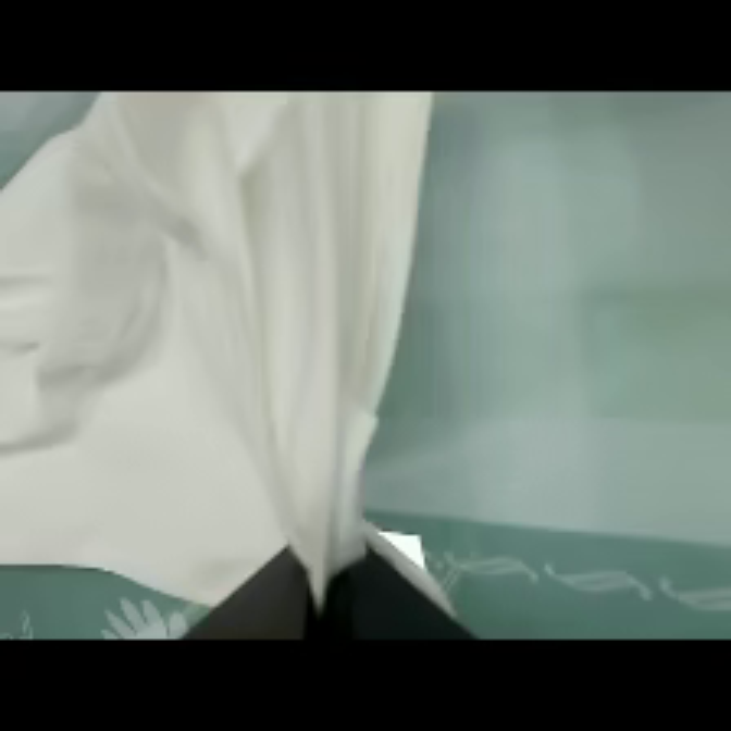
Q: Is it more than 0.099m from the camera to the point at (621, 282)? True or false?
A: true
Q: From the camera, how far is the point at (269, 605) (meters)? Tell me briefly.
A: The z-distance from the camera to the point at (269, 605) is 0.145m.
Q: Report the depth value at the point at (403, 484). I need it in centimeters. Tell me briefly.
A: From where the picture was taken, the point at (403, 484) is about 26.0cm away.
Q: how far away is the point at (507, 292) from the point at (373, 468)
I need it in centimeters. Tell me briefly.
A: The segment joining the point at (373, 468) and the point at (507, 292) has a length of 8.7cm.
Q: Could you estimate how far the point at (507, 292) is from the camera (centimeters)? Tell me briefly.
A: The point at (507, 292) is at a depth of 20.3cm.
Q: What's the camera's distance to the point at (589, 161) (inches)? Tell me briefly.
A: In camera coordinates, the point at (589, 161) has a depth of 7.0in.
